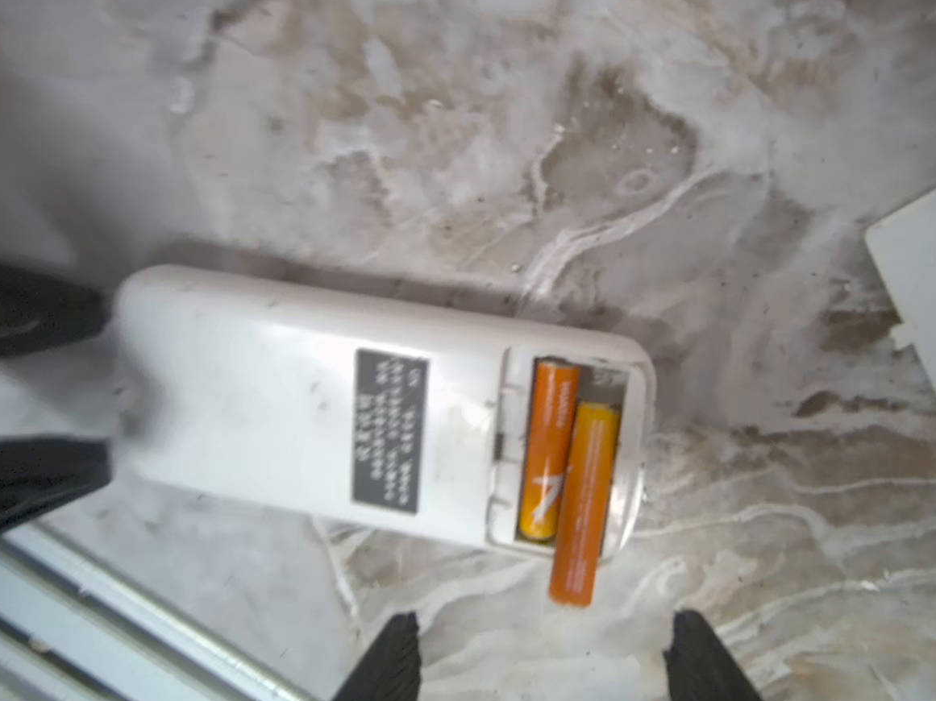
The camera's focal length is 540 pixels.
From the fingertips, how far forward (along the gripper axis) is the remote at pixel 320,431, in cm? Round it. 5 cm.
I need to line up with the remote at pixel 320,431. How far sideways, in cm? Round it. Left: 5 cm.
